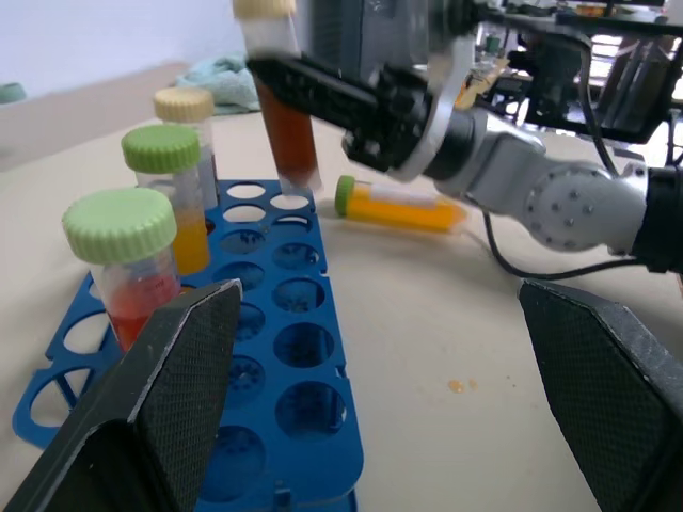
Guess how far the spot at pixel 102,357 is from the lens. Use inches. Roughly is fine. 7 inches from the camera.
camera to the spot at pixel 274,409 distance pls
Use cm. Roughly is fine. That's 16 centimeters.
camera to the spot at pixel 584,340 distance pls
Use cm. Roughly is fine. 7 centimeters or so.
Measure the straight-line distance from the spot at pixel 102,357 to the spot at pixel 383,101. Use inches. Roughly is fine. Roughly 8 inches in a straight line.
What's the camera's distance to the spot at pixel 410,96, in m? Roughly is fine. That's 0.23 meters.
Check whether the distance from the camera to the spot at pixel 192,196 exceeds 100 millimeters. Yes.
